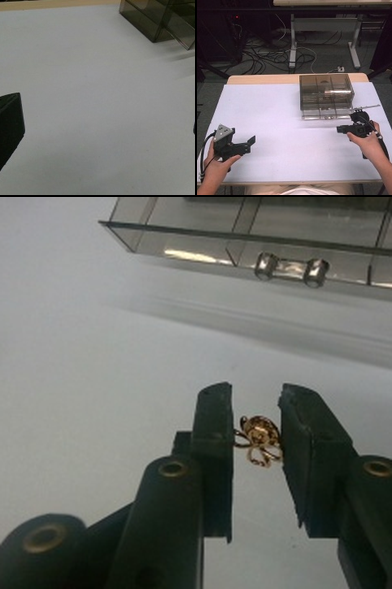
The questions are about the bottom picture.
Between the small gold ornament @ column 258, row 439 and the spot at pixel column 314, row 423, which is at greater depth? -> small gold ornament @ column 258, row 439
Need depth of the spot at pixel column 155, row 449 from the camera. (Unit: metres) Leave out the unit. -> 0.217
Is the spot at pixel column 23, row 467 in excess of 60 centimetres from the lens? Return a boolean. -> False
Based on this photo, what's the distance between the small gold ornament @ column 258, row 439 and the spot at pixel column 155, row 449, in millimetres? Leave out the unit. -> 121
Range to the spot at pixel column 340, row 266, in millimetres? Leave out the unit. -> 156
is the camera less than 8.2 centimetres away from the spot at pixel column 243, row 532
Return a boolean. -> False
